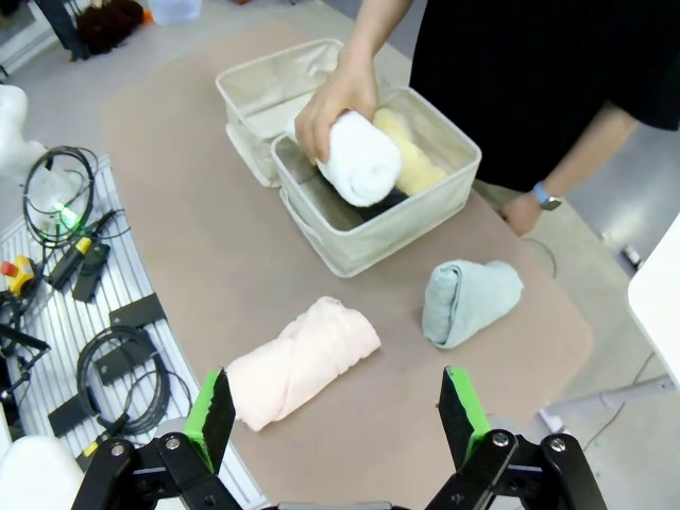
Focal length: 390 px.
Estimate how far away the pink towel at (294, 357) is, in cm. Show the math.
Physical size ≈ 9.2 cm
Edges: (279, 337), (318, 391)
Size in pixels = √((318 - 279)² + (391 - 337)²) = 67 px
Distance from the camera = focal length × physical size / size in pixels = 390 × 9.2 / 67 = 53.6 cm
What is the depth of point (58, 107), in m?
2.238
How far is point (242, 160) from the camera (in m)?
0.740
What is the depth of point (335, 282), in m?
0.628
